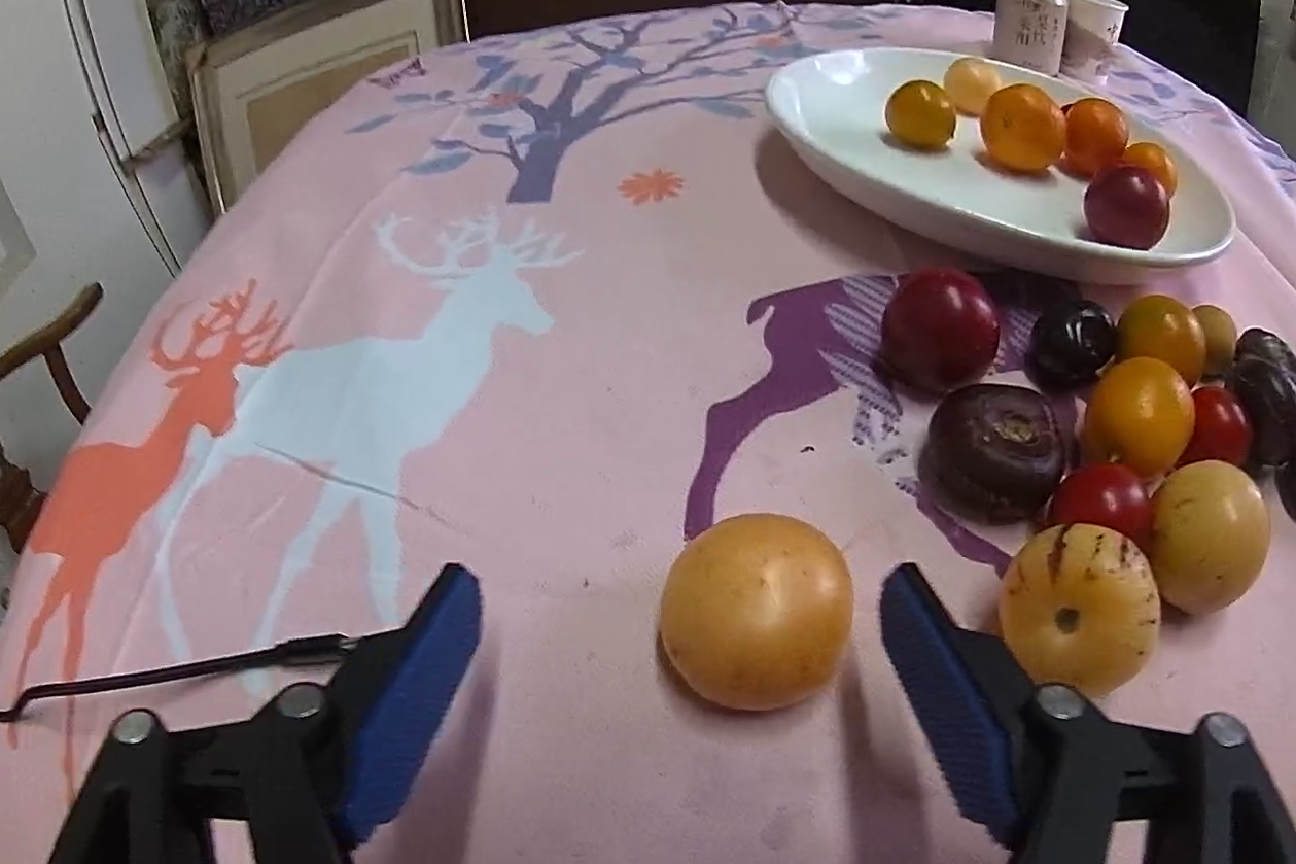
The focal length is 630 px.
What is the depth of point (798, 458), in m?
0.179
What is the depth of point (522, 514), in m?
0.170
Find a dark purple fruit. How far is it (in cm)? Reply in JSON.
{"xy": [999, 451], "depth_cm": 15.2}
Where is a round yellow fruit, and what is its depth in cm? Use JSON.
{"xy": [759, 595], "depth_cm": 11.8}
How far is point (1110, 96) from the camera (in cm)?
40.3
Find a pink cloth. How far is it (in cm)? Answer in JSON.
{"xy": [570, 321], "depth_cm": 22.8}
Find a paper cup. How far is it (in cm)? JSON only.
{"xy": [1096, 19], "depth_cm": 38.3}
